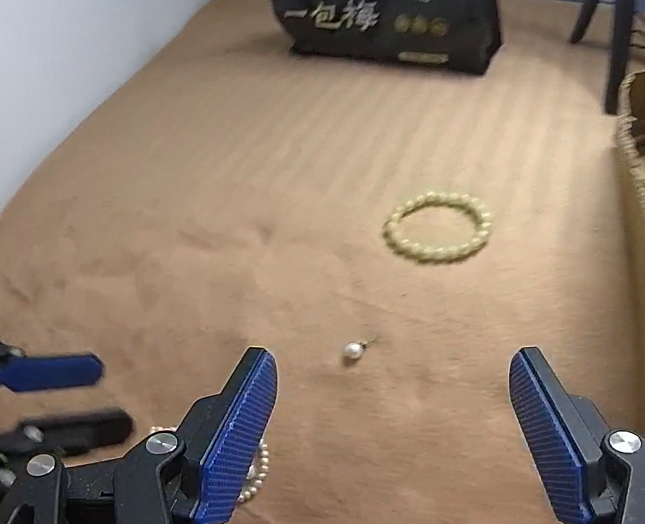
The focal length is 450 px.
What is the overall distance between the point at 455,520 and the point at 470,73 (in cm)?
35.6

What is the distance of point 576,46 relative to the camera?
361 mm

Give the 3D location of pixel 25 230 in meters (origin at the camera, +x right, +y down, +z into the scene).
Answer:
(-0.326, -0.028, 0.404)

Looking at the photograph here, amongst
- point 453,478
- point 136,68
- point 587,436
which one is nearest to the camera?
point 587,436

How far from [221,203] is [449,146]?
0.580 ft

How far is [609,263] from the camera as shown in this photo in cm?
21.6

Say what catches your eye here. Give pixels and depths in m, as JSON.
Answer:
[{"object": "tan blanket", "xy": [128, 192], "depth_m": 0.381}]

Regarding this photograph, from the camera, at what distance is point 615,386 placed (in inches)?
6.97

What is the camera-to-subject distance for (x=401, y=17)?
14.13 inches

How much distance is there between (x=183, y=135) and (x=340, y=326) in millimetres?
277

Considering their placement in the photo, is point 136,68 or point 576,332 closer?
point 576,332

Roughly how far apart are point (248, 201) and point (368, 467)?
0.208 m

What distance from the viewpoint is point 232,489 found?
0.267ft

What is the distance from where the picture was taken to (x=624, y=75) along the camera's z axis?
0.280 meters

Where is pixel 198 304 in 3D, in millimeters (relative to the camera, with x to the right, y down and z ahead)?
(-81, 28, 281)

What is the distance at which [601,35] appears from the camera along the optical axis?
0.366 meters

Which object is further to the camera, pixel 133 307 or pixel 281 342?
pixel 133 307

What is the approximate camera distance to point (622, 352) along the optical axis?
0.185m
